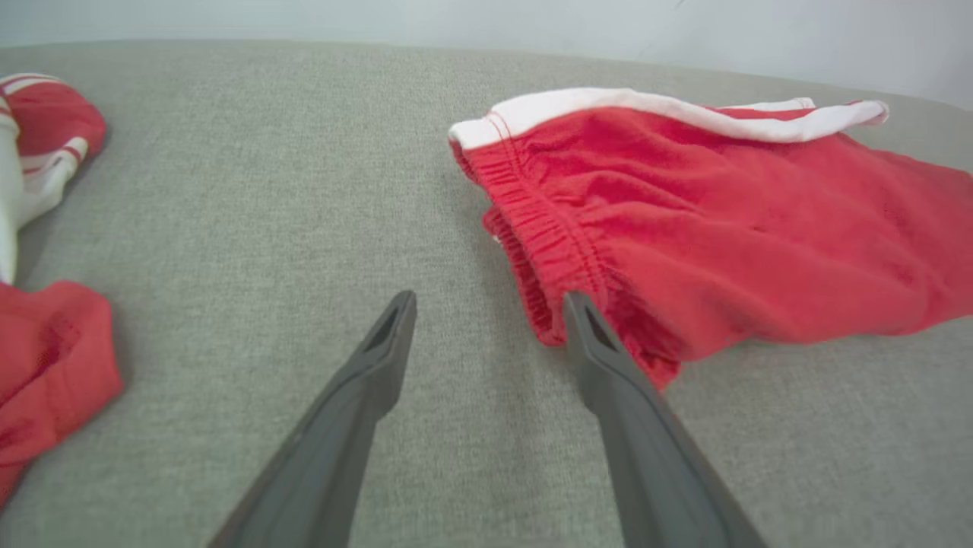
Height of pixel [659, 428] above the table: 6.6 cm
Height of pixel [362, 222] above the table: 0.0 cm
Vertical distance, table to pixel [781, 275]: 3.5 cm
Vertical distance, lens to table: 13.1 cm
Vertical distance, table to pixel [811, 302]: 3.0 cm
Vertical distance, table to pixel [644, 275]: 4.3 cm
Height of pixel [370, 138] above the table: 0.0 cm
